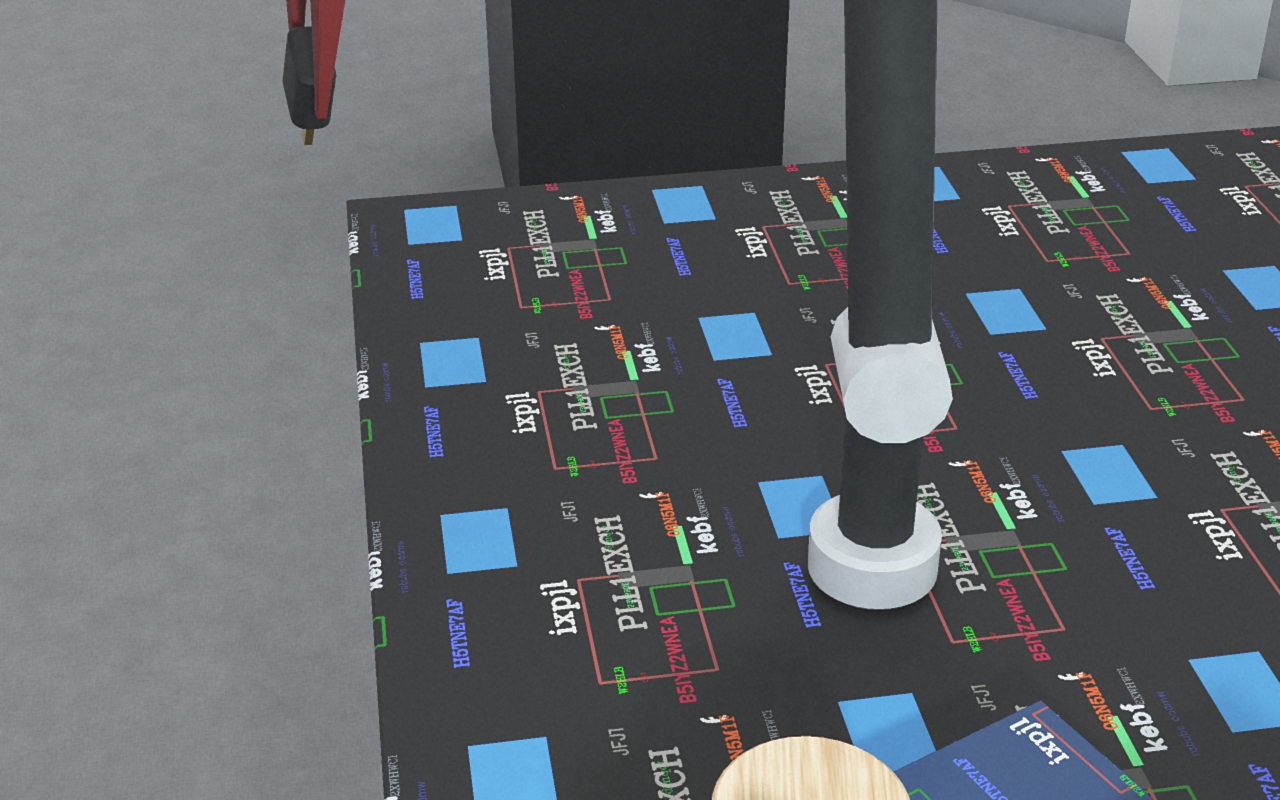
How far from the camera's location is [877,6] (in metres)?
0.840

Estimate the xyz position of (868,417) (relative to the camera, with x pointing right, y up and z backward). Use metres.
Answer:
(0.121, -0.009, -0.958)

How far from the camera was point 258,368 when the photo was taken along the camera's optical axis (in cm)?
291.7

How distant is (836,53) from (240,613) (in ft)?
6.824

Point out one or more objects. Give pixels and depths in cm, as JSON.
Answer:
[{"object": "charger", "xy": [302, 83], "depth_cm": 85.2}]

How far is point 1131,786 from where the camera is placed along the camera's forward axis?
0.829 m

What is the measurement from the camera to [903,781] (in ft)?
2.730

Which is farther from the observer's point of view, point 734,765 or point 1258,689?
point 1258,689

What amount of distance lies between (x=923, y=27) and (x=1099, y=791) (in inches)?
14.29

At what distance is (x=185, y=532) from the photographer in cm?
256.7

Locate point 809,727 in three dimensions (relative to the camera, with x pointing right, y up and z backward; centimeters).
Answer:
(8.9, -17.3, -95.3)

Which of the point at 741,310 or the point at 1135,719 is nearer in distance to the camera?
the point at 1135,719

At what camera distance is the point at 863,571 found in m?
1.011

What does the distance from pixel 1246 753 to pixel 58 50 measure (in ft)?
11.675

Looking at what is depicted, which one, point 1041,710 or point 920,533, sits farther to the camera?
point 920,533

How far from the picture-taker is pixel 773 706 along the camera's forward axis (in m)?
0.966

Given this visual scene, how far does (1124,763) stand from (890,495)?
187mm

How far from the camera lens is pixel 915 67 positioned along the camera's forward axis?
85.8 centimetres
